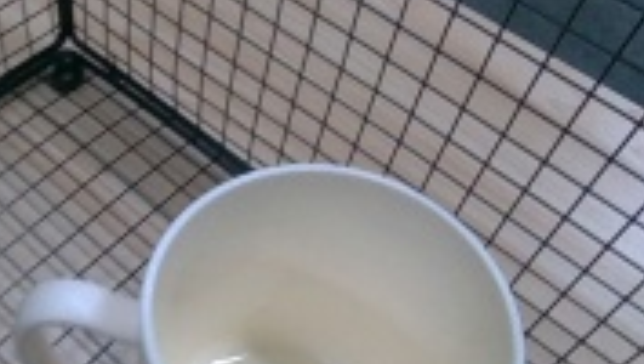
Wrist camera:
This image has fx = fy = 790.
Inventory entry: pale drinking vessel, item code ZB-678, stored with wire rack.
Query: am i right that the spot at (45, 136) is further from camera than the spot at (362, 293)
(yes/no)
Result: Yes.
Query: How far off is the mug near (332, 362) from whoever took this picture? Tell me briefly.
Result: Around 24.8 centimeters.
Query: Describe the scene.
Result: A pale mug, seen from above at an angle, sits in front of a black wire grid structure. Light wood-like surfaces show through the grid, and a dark area is visible at the upper right.
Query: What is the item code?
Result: The item code is ZB-678.
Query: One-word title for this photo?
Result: Mug
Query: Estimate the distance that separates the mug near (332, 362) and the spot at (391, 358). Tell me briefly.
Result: They're about 2.4 centimeters apart.
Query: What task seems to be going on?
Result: Possibly handling a mug by a wire rack
